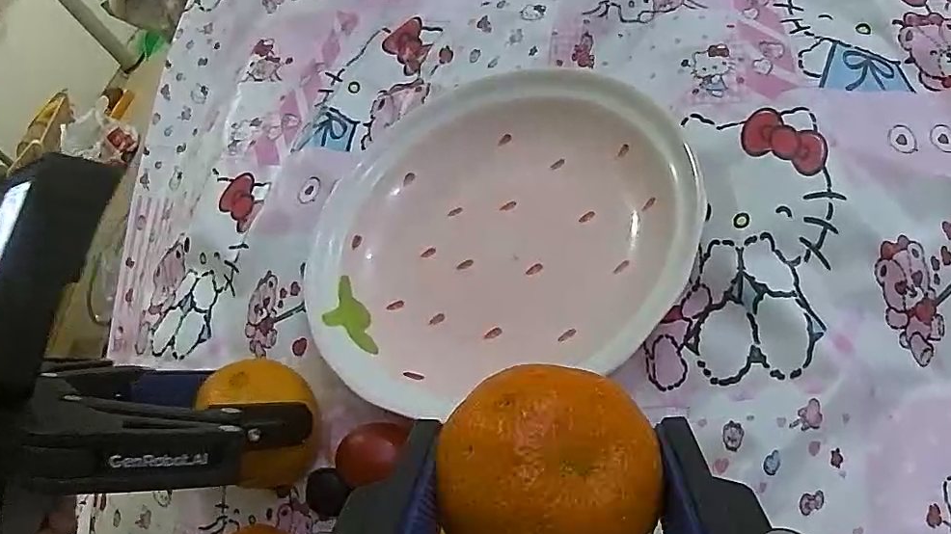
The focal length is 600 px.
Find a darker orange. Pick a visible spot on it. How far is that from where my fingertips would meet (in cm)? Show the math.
Where the fingertips would meet: pixel (555, 449), depth ≈ 12.9 cm
Darker orange: pixel (550, 476), depth ≈ 9.1 cm
Forward = object depth - fingertip depth = 9.1 - 12.9 = -3.8 cm
Right of the fingertips ≈ -0.1 cm
Down from the fingertips ≈ -0.6 cm
Total distance = sqrt(forward^2 + right^2 + down^2) = sqrt((-3.8)^2 + (-0.1)^2 + (-0.6)^2) = 3.8 cm
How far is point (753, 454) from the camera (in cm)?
19.5
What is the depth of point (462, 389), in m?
0.24
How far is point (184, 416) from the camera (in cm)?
17.4
